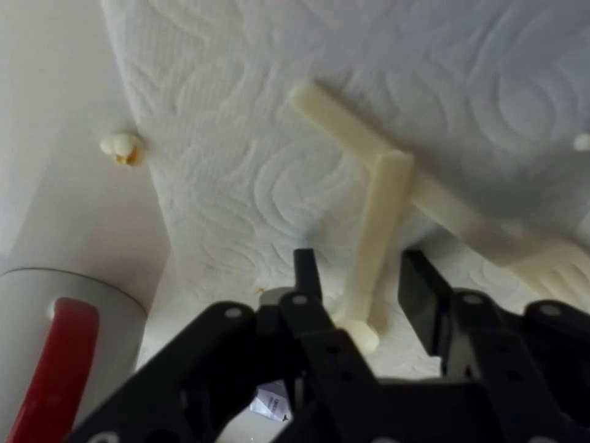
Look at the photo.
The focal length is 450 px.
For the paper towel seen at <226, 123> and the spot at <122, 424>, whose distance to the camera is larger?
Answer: paper towel seen at <226, 123>
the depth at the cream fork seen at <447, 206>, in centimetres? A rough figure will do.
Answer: 14
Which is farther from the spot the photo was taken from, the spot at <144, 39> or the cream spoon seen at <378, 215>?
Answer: cream spoon seen at <378, 215>
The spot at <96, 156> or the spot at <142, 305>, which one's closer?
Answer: spot at <96, 156>
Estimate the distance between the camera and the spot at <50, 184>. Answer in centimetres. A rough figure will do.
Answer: 15
